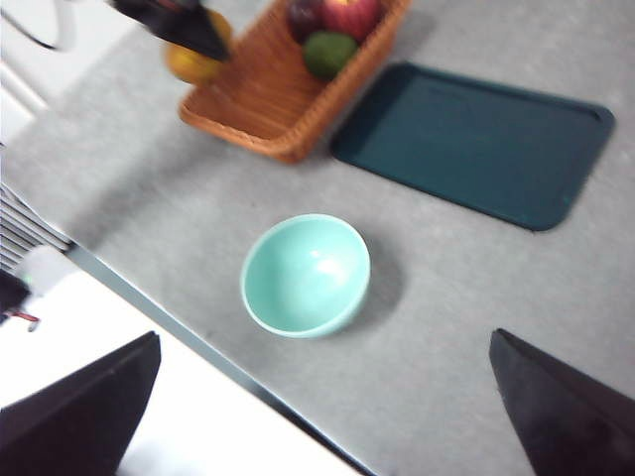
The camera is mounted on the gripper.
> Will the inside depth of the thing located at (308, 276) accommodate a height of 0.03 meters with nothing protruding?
Yes
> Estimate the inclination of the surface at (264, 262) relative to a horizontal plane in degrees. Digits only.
68
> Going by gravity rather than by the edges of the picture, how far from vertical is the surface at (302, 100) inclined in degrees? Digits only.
88
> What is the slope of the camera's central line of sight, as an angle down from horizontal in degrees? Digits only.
56
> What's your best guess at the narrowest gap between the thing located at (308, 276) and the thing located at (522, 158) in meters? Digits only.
0.09
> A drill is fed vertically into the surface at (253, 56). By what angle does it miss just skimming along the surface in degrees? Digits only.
18
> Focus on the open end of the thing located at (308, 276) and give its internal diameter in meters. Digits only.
0.11
